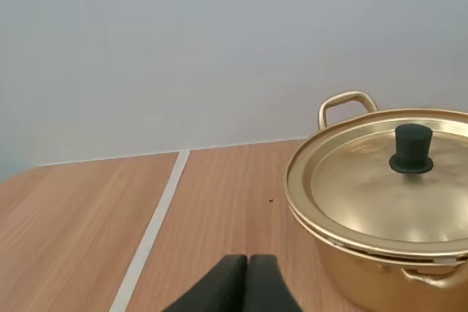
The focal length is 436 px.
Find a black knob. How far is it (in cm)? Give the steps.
Pixel: (412, 146)
Edges: (410, 123), (410, 173)
Span in pixels = 173 - 123 = 50 px
Physical span ~ 3.2 cm
Depth = focal length * physical span / span in pixels = 436 * 3.2 / 50 = 27.9 cm
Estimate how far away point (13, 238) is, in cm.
40.0
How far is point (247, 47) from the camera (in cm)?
44.6
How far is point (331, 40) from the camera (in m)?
0.442
